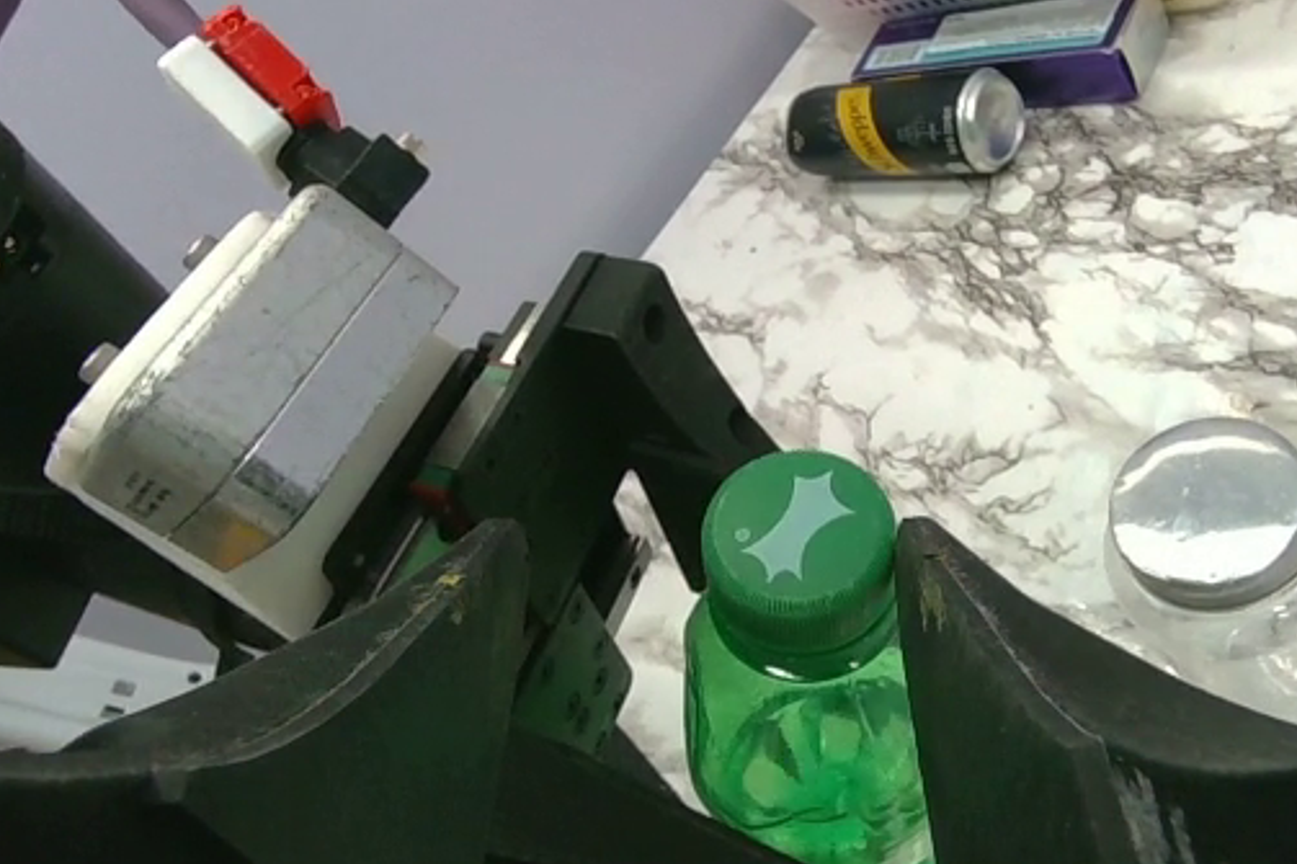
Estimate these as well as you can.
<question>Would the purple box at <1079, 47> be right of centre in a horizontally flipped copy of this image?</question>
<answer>no</answer>
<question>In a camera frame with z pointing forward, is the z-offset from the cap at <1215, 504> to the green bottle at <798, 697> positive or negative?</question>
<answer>negative</answer>
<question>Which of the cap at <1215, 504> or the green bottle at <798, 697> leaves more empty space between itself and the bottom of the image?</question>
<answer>the cap</answer>
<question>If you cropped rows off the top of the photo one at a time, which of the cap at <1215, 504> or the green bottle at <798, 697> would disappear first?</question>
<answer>the cap</answer>
